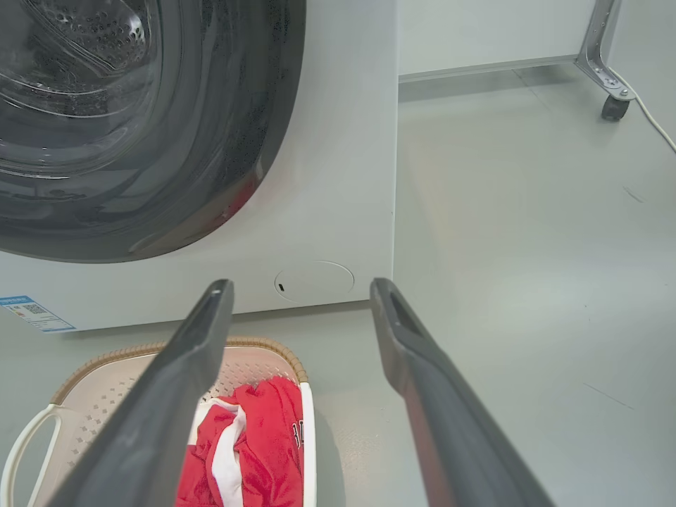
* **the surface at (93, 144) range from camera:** 32.3 cm
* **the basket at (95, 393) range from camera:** 38.1 cm
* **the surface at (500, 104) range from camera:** 95.4 cm
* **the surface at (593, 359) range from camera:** 47.2 cm
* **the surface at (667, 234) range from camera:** 59.7 cm
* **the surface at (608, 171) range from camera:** 72.3 cm
